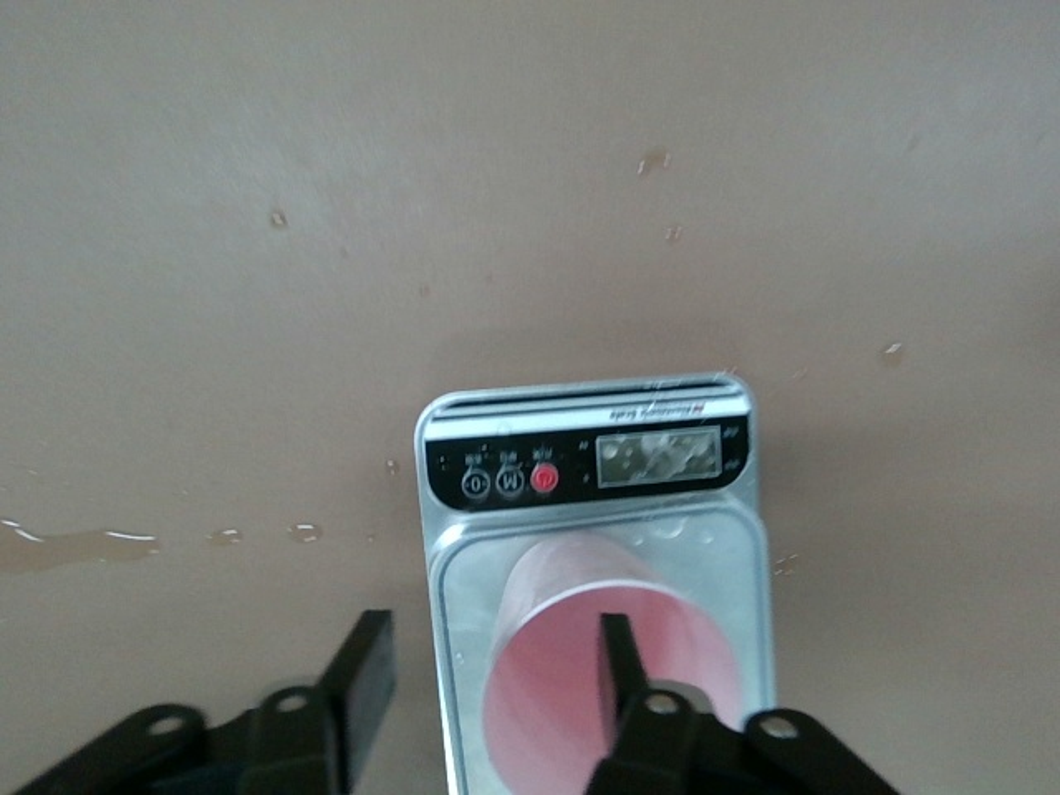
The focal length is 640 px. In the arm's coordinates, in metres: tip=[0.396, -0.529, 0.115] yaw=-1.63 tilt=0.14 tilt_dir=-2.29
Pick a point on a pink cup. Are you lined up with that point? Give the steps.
Pink cup: at (557, 752)
Going straight down, the gripper lands at: (482, 507)
Offset right in the image: about 0.021 m
Offset up in the image: about -0.068 m
Image right, in the arm's axes = (cos(yaw), sin(yaw)) = (cos(-1.63), sin(-1.63)) = (-0.059, -0.998)
Image up, in the arm's axes = (-sin(yaw), cos(yaw)) = (0.998, -0.059)
Move = offset right * image right + offset up * image up = 0.021 * (-0.059, -0.998) + (-0.068) * (0.998, -0.059) = (-0.069, -0.017) m
Goal = tip + move = (0.396, -0.529) + (-0.069, -0.017) = (0.327, -0.546) m
Distance to move = sqrt((-0.069)^2 + (-0.017)^2) = 0.071 m
Lined up (within 0.02 m)? 0.071 >= 0.02, so no
